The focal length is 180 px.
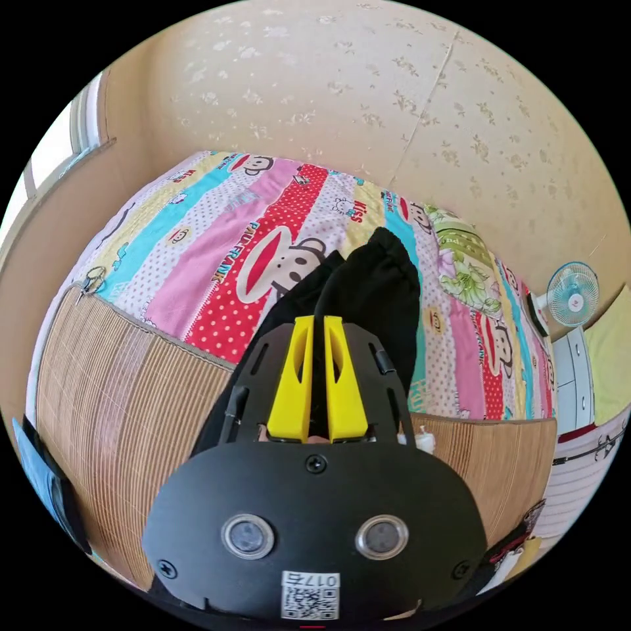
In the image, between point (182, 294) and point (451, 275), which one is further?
point (451, 275)

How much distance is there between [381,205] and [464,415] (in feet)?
2.598

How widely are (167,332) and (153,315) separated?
0.067 meters

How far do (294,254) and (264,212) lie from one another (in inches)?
8.03

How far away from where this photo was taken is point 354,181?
0.697 m

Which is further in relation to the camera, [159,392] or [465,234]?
[465,234]

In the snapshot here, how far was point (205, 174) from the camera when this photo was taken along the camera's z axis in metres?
0.587

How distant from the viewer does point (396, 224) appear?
607mm

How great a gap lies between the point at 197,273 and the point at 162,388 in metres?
0.269

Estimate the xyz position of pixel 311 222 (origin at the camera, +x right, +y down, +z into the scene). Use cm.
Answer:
(-0.4, -29.9, 52.0)

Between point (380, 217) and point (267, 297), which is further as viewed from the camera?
point (380, 217)

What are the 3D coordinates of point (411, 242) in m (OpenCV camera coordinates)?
(0.356, -0.279, 0.578)

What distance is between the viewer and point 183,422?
0.252 meters

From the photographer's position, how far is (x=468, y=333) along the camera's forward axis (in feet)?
1.543

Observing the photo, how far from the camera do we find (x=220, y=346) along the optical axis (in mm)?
323

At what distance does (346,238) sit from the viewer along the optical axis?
0.516 meters

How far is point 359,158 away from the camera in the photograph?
0.645 meters

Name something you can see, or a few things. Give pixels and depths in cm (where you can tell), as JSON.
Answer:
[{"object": "small fan", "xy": [574, 302]}, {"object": "colourful cartoon sheet", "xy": [217, 236], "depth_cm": 44.3}, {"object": "blue garment", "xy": [39, 473]}, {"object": "pants", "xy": [384, 282]}, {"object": "bamboo mat", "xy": [118, 394]}]
